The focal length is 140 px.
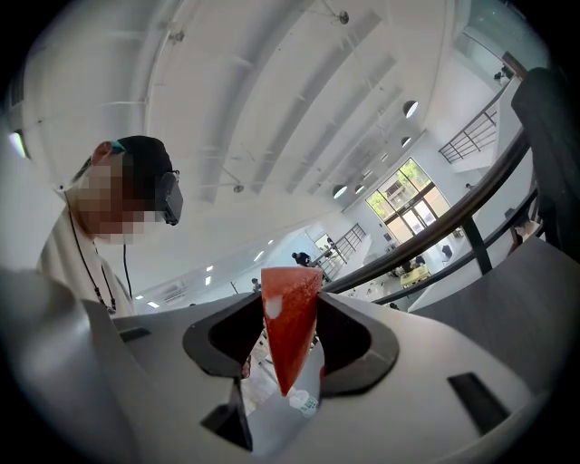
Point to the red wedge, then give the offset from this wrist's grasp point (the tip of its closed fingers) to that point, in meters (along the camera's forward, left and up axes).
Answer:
(290, 331), offset (-0.031, -0.008, -0.011)

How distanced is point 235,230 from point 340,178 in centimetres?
447.8

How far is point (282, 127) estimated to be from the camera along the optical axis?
7.565 ft

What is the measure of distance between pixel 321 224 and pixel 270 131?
3.68 meters

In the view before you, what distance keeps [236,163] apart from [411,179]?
6.66 metres

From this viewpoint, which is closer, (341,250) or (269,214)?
(269,214)

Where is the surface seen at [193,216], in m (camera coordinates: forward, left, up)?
(2.425, 1.925, 0.275)

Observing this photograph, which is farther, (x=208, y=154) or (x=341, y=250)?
(x=341, y=250)

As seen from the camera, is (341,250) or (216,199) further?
(341,250)

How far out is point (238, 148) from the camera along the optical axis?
213.5cm

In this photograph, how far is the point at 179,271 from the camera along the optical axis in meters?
1.84

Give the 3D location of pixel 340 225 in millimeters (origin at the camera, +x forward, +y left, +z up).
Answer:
(5762, -2204, 203)

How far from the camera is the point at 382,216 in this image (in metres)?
5.59

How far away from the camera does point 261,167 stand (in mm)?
2880

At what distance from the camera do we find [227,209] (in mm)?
2968

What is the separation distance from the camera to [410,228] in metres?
4.89

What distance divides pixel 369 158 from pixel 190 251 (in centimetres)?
647.6

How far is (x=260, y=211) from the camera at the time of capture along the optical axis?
349.2cm
